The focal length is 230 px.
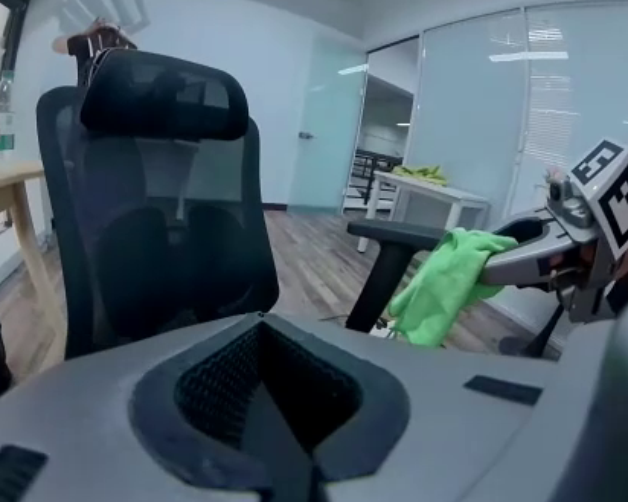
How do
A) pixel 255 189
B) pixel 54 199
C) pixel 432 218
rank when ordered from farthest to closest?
pixel 432 218, pixel 255 189, pixel 54 199

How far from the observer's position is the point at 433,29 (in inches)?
66.11

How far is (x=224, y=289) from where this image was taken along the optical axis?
1.493ft

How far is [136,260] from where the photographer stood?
1.021 ft

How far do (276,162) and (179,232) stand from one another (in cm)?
241.7

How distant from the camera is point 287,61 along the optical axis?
2.07 meters

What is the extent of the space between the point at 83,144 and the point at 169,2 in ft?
8.92

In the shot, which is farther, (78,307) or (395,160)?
(395,160)

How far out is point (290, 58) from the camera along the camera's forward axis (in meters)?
2.07

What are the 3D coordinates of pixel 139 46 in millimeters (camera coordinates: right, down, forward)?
(-1658, -1999, 1293)

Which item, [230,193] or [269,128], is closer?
[230,193]

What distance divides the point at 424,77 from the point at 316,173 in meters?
1.69

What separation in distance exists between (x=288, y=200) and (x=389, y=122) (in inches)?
77.12

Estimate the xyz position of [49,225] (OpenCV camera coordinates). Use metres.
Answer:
(-1.841, -0.086, 0.981)

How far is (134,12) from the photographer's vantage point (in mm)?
992

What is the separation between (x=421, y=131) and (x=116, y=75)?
2641 mm

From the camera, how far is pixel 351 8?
208.2cm

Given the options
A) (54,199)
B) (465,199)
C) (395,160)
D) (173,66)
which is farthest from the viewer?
(395,160)

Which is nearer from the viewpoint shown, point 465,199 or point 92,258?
point 92,258

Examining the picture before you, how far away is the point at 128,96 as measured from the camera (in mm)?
261

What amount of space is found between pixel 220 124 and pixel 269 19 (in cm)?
264.3

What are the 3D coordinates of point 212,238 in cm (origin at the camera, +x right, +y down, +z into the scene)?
(-19.8, -2.0, 42.6)

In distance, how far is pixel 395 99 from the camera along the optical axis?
299.9cm
